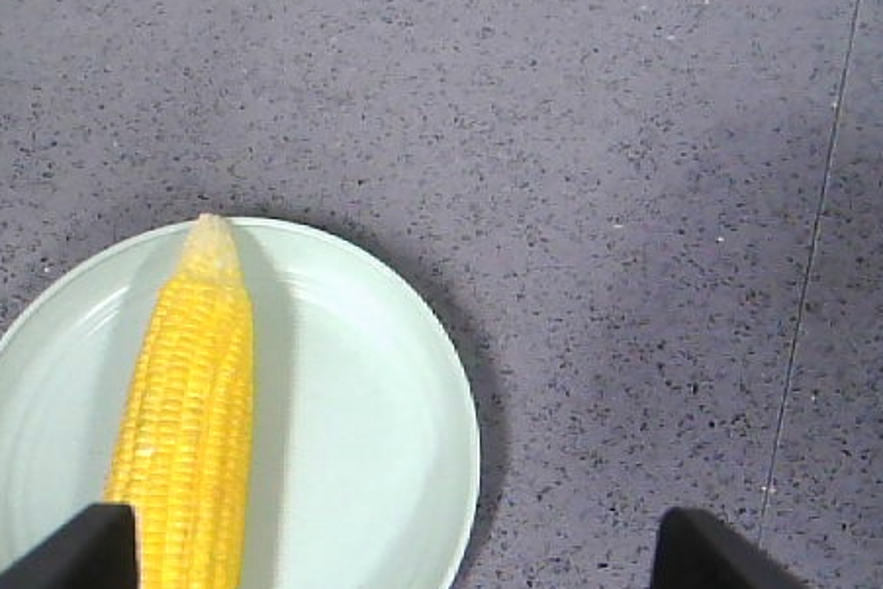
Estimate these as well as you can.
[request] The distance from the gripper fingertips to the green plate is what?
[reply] 24.2 centimeters
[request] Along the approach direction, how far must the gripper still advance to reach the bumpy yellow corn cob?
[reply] 18.9 centimeters
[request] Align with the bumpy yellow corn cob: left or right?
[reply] left
